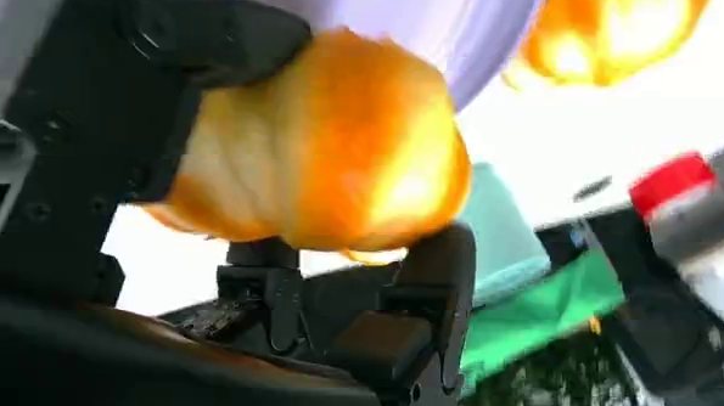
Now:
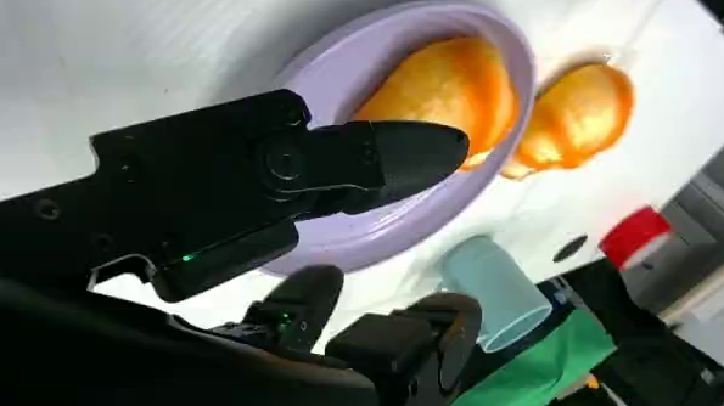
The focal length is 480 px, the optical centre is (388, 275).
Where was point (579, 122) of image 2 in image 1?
[626, 16]
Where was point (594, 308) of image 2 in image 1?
[610, 252]
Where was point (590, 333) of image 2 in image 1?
[600, 279]
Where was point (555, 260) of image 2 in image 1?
[574, 199]
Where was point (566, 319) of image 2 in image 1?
[576, 260]
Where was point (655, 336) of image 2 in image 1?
[668, 288]
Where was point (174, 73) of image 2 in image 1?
out of view
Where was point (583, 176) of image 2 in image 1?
[620, 102]
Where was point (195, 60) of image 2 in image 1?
out of view
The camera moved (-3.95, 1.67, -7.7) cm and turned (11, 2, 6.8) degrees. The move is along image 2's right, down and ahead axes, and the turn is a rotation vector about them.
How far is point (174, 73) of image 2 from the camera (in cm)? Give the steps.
Match in image 1: out of view, so can't triangulate
Depth ~ 19.4 cm
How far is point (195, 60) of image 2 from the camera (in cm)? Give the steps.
Match in image 1: out of view, so can't triangulate
Depth ~ 19.4 cm
